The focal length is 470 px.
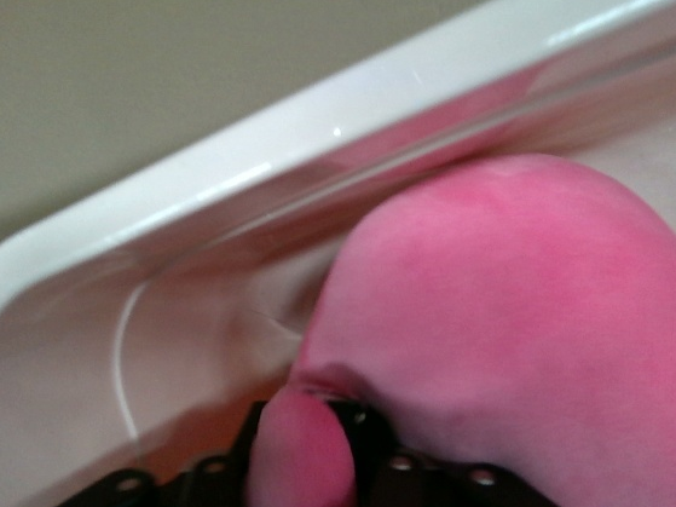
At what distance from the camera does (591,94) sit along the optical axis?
11.1 centimetres

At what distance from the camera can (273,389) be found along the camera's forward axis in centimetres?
23.8

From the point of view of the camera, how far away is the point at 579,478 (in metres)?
0.130

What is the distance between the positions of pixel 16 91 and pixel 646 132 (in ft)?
1.054

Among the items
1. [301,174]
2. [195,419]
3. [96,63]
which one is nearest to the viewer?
[301,174]

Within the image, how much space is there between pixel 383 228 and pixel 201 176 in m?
0.076

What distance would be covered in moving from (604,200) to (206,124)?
0.605ft

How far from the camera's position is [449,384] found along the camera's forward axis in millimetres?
144

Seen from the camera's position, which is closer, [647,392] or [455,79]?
[455,79]

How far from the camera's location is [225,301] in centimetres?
22.6

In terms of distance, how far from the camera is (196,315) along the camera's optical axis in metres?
0.206

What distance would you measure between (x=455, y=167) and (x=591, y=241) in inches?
1.89

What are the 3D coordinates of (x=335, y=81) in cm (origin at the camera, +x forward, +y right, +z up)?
(7.9, 0.0, 2.9)

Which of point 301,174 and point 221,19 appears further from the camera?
point 221,19

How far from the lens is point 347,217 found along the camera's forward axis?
0.208 metres

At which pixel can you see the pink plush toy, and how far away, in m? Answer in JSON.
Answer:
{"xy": [530, 314], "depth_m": 0.142}

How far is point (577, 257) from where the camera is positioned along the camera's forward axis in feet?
0.460

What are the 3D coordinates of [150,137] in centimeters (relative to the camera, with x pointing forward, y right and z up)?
(24.9, -9.9, 6.1)
